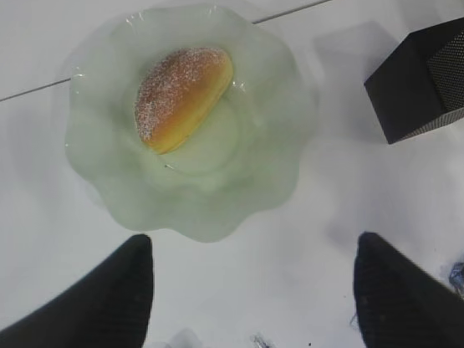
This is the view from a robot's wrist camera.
- the plate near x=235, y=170 offset from the gripper tips along pointing direction: 275mm
- lateral move to align with the sugar-dusted golden bread roll: Left by 57mm
- side shift to align with the plate: Left by 15mm
